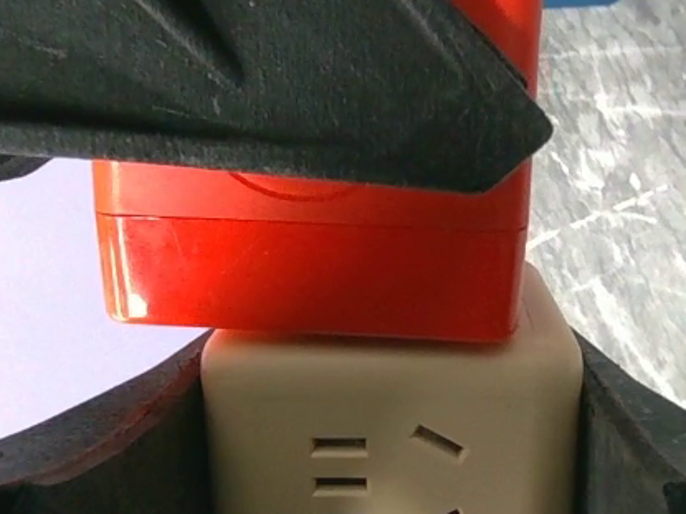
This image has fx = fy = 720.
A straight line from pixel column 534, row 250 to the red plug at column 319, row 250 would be 36cm long.
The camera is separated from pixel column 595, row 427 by 10cm.
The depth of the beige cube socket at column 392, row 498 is 11cm.
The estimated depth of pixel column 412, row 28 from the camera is 8cm.
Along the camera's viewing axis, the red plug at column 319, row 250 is 10cm out.
